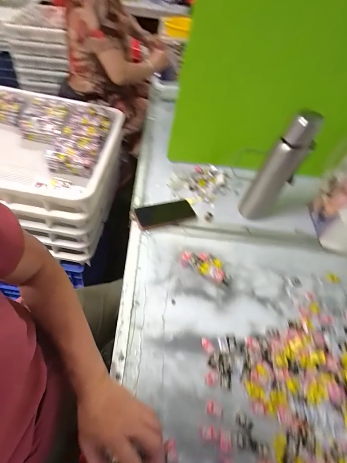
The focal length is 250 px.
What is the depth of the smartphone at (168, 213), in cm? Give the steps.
Opposite edges: (134, 219), (193, 209)
True span parallel to the image plane ≈ 16.3 cm
Apparent span = √((193 - 134)² + (219 - 209)²) = 60 px
Distance from the camera = focal length × true span / apparent span = 250 × 16.3 / 60 = 67.9 cm
